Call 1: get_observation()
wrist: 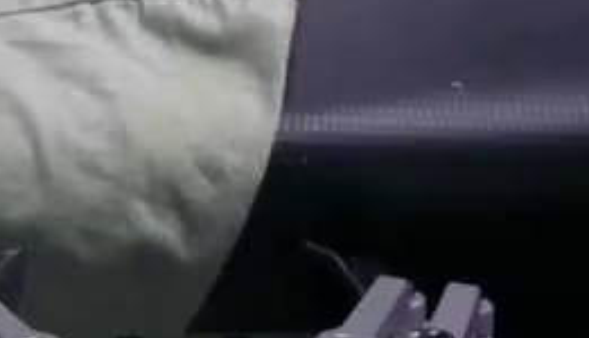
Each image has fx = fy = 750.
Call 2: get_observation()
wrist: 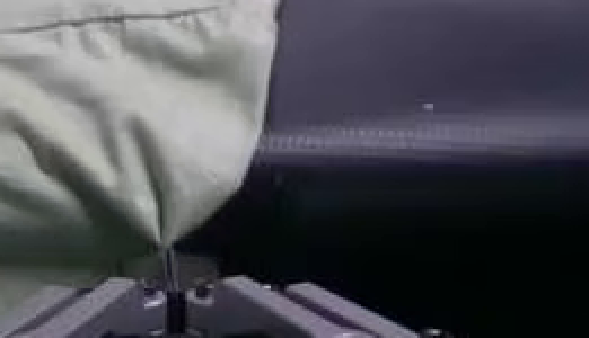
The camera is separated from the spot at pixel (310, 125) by 24.9 cm.
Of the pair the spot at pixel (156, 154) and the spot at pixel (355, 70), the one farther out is the spot at pixel (355, 70).
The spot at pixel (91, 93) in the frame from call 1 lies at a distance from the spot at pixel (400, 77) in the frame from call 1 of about 9.9 cm.
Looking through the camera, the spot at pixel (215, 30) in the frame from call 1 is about 24.0 cm away.
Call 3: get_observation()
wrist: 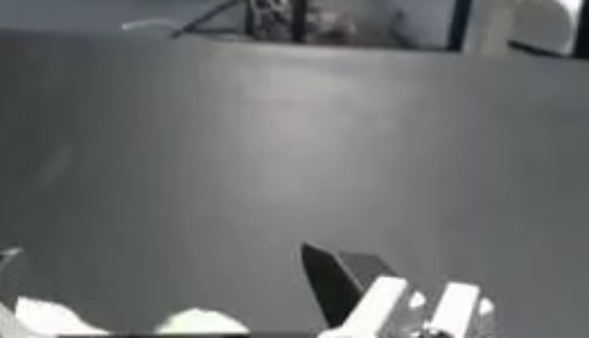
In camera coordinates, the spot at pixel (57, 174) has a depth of 40.1 cm.
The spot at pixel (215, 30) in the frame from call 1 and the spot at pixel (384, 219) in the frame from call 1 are 7.9 cm apart.
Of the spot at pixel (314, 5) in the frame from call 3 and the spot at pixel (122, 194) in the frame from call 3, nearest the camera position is the spot at pixel (122, 194) in the frame from call 3.
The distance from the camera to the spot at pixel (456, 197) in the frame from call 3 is 42.6 cm.
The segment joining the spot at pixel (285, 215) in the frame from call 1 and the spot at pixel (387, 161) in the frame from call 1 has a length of 3.4 cm.
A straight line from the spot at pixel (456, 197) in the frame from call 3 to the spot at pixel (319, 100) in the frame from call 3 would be 12.1 cm long.
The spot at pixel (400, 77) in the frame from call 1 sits 24.8 cm from the camera.
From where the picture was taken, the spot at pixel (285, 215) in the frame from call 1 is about 23.5 cm away.
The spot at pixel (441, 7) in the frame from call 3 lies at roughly 311.2 cm from the camera.
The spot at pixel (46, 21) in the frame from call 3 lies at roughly 272.0 cm from the camera.
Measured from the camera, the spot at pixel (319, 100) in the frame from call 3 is 50.6 cm away.
